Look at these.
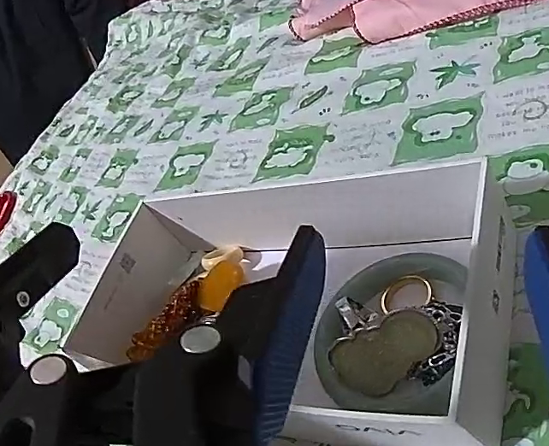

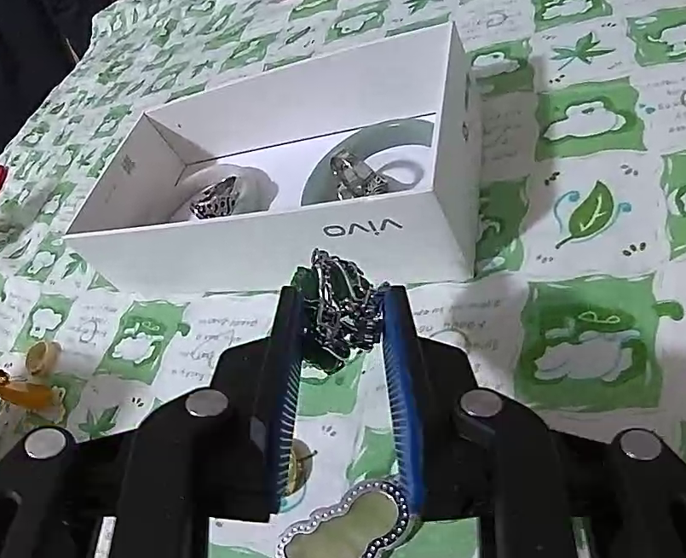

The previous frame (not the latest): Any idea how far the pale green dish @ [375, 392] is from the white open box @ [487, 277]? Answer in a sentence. The real-world distance between the pale green dish @ [375, 392] and the white open box @ [487, 277] is approximately 2.4 inches.
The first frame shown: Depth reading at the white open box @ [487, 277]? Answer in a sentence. In camera coordinates, the white open box @ [487, 277] has a depth of 6.1 inches.
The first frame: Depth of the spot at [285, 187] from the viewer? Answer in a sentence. The spot at [285, 187] sits 8.7 inches from the camera.
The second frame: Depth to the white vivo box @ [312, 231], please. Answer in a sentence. From where the picture was taken, the white vivo box @ [312, 231] is about 6.8 inches away.
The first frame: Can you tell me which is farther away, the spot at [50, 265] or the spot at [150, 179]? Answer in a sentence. Between the spot at [150, 179] and the spot at [50, 265], the one that lies farther from the camera is the spot at [150, 179].
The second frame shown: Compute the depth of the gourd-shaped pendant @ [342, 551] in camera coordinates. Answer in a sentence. From where the picture was taken, the gourd-shaped pendant @ [342, 551] is about 5.4 inches away.
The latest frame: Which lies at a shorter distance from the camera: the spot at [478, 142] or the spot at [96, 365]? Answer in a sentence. In the comparison between the spot at [478, 142] and the spot at [96, 365], the closer to the camera is the spot at [478, 142].
